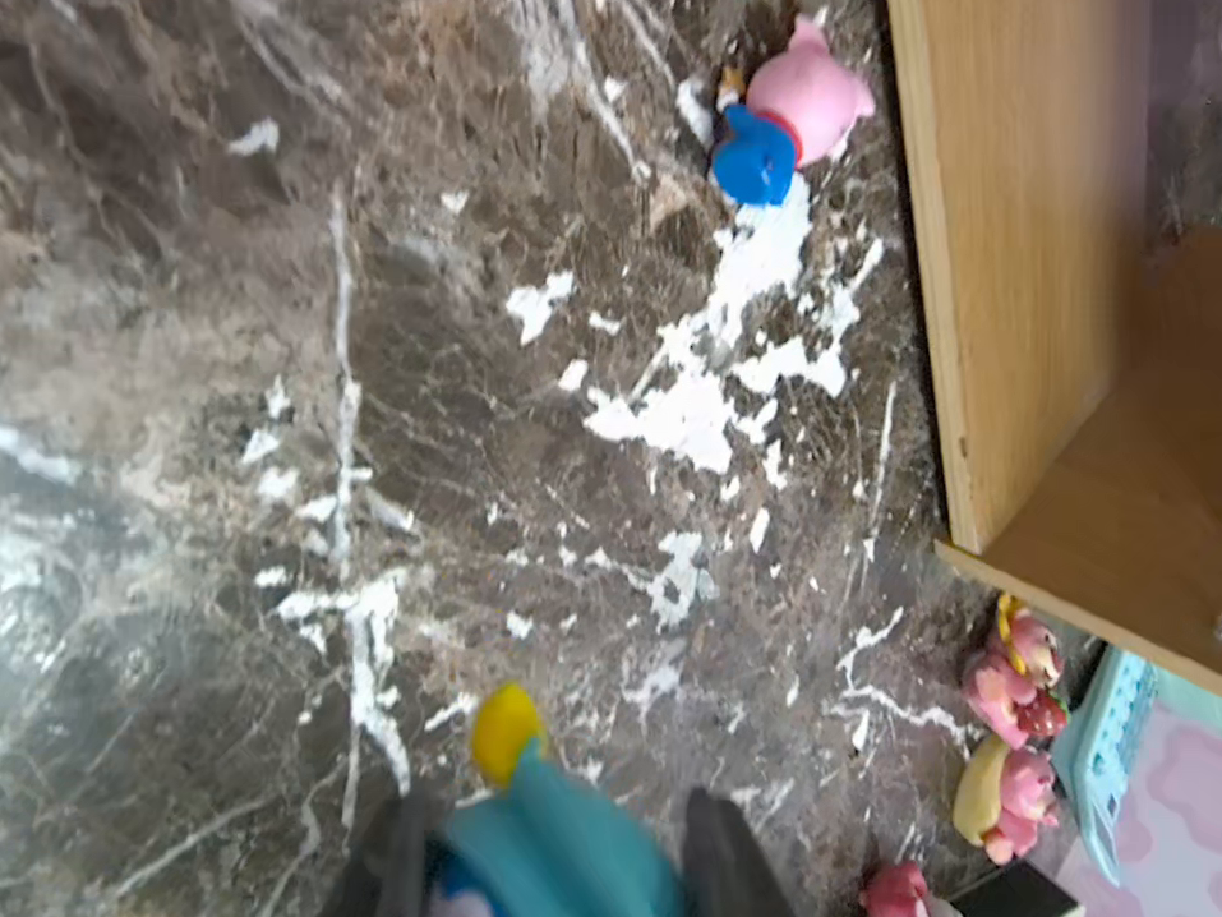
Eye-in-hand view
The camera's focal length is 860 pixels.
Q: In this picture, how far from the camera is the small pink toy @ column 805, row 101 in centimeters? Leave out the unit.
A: 23
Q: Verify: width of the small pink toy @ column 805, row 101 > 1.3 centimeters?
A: Yes
